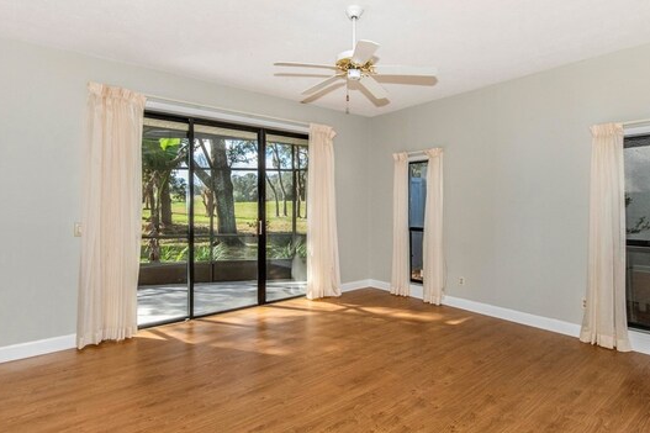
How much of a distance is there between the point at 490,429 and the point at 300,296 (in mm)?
3706

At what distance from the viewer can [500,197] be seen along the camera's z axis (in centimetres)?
457

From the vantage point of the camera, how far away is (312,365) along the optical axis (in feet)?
10.9

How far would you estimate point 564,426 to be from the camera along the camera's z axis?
2351 mm

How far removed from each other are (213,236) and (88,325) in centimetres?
163

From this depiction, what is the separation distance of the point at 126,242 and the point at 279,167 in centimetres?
229

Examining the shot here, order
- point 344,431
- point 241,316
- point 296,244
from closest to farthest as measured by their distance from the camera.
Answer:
point 344,431, point 241,316, point 296,244

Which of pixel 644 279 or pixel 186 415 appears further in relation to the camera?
pixel 644 279

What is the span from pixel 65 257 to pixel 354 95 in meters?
3.91

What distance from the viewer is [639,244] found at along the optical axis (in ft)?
11.9

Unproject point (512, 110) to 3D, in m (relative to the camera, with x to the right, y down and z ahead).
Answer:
(2.35, -1.33, 4.43)

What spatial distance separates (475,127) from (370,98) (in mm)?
1488

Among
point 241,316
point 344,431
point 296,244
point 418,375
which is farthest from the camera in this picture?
point 296,244

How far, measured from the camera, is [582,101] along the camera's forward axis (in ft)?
12.5

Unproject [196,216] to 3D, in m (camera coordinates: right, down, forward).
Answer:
(-1.61, -0.01, 4.73)

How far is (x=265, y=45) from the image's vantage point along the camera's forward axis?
3.54 m

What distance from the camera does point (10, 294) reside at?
3568 mm

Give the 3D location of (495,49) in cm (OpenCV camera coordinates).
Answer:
(172, -168, 355)

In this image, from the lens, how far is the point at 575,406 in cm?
256

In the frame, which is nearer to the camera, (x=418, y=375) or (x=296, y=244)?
(x=418, y=375)

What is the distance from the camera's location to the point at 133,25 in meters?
3.20

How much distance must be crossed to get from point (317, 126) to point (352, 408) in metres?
4.02

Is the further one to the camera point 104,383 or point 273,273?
point 273,273
